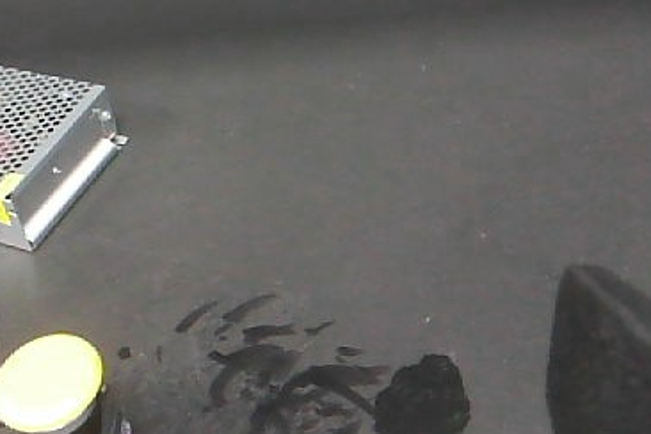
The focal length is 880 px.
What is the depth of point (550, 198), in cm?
45.3
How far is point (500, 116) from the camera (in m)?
0.509
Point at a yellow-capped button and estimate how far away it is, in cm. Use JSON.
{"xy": [48, 383], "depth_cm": 31.2}
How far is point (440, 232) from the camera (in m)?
0.444
